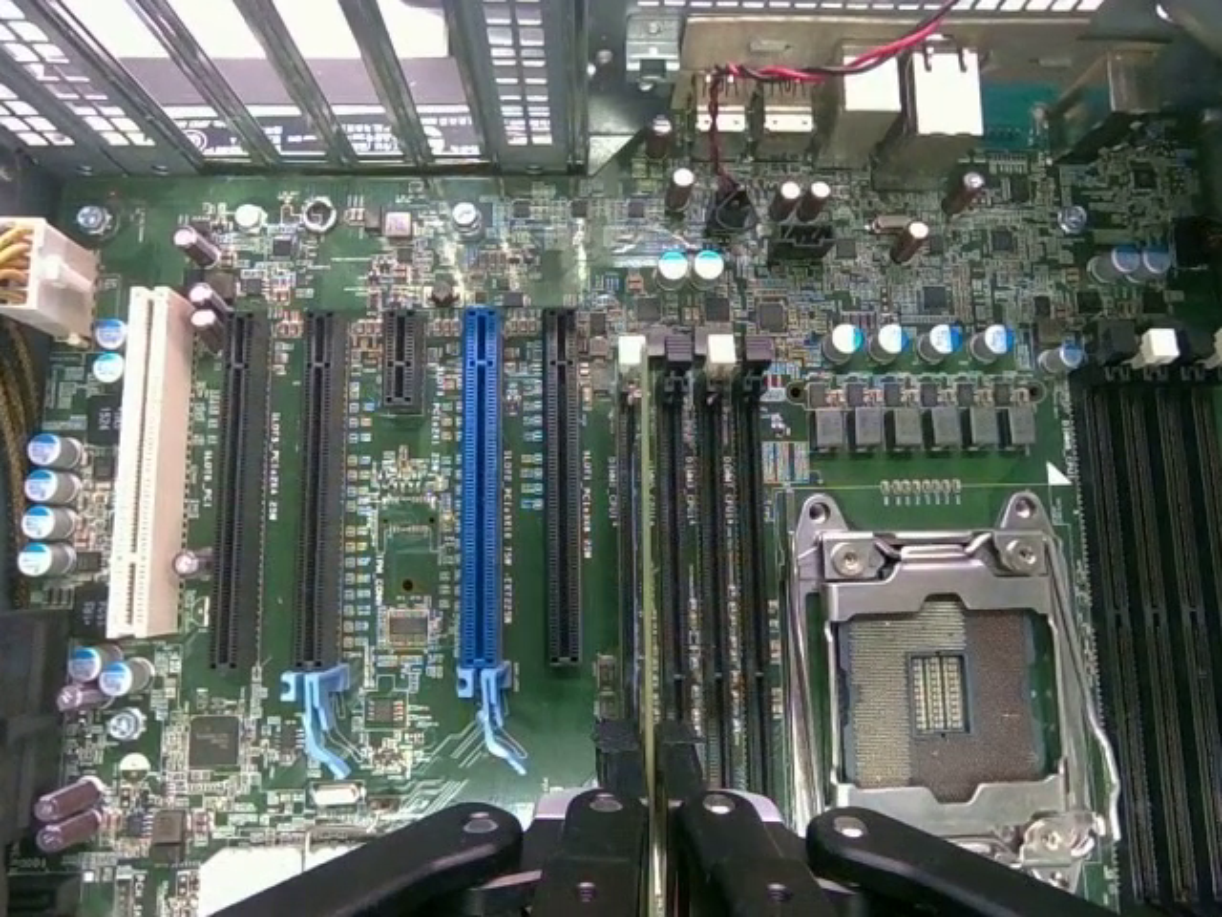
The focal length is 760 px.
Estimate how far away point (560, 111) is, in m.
0.183
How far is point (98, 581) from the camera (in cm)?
18.9
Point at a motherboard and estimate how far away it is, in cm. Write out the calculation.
Position in the image: (548, 463)
Edge pixels: (75, 523), (1081, 511)
Apparent span = √((1081 − 75)² + (523 − 511)²) = 1006 px
Actual span ≈ 26.5 cm
Depth = focal length × actual span ÷ apparent span = 760 × 26.5 ÷ 1006 = 20.0 cm
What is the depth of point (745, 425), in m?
0.199
